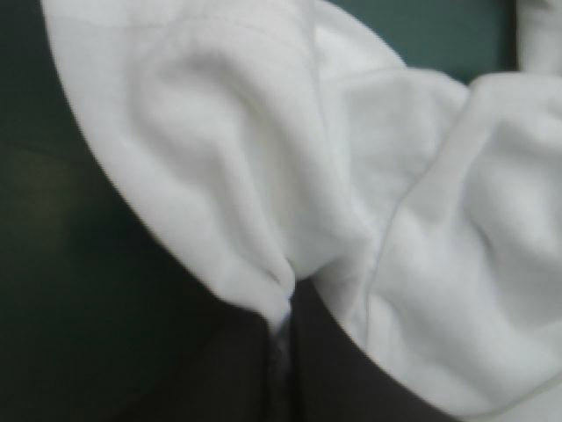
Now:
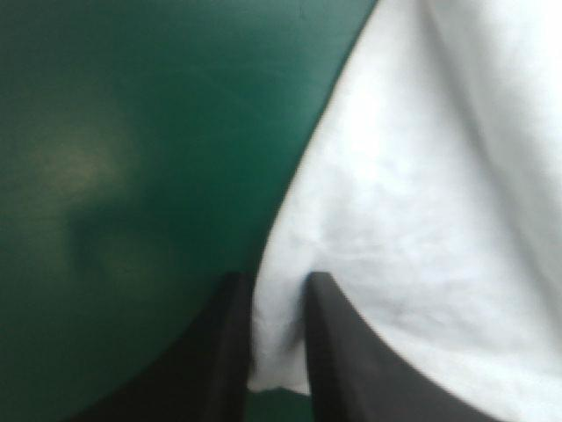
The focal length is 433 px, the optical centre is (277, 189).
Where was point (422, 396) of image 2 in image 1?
on the gripper
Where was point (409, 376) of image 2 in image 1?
on the gripper
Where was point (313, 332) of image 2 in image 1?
on the gripper
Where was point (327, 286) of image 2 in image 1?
on the gripper
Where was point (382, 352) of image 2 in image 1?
on the gripper
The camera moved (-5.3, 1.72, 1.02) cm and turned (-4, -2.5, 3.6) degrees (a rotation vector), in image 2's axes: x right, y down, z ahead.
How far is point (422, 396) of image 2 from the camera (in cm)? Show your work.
Match in image 1: it moves with the camera, so can't triangulate
Estimated depth ~ 6.4 cm
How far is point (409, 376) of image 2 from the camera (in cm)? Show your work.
Match in image 1: it moves with the camera, so can't triangulate
Estimated depth ~ 7.0 cm
